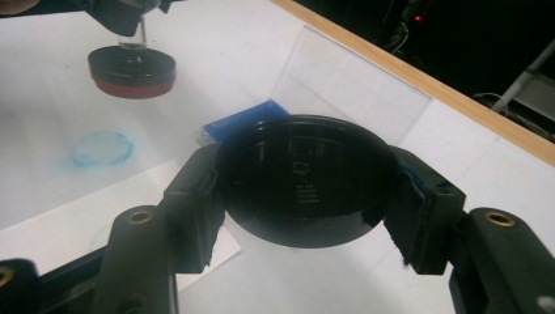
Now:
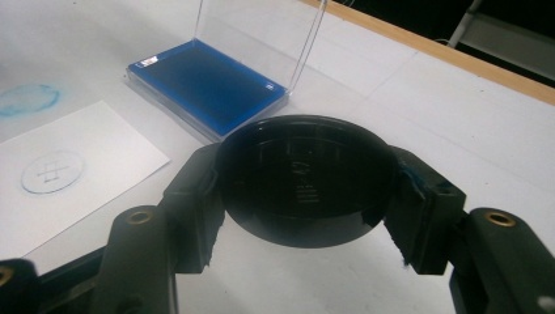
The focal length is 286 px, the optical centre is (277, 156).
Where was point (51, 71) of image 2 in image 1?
[127, 118]
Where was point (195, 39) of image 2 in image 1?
[271, 100]
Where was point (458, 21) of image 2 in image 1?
[514, 79]
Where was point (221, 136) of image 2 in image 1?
hidden
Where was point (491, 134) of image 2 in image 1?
out of view
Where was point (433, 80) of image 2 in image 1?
[519, 176]
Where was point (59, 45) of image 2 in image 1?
hidden
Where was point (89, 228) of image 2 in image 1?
out of view
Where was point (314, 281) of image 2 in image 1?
out of view
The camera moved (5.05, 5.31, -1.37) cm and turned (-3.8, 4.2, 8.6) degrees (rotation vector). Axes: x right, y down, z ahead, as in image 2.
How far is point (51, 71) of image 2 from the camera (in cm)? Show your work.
Match in image 1: (127, 118)
Lens distortion: small
Corrected for the turn = (127, 118) rotated by (3.8, -4.2, -8.6) degrees = (92, 122)
Shift in y = 122 - 71 = 51 px
Pixels from centre = 122 - 156 = -34 px
Depth = (focal length * move down - pixels from centre * move ahead) / shift = (286 * 5.31 - (-34) * (-1.37)) / 51 = (1518.66 - 46.58) / 51 = 1472.08 / 51 = 28.9 cm
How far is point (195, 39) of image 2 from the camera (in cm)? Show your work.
Match in image 1: (271, 100)
Lens distortion: small
Corrected for the turn = (271, 100) rotated by (3.8, -4.2, -8.6) degrees = (240, 83)
Shift in x = 240 - 195 = 45 px
Pixels from centre = 240 - 277 = -37 px
Depth = (focal length * move right - pixels from centre * move ahead) / shift = (286 * 5.05 - (-37) * (-1.37)) / 45 = (1444.3 - 50.69) / 45 = 1393.61 / 45 = 31.0 cm
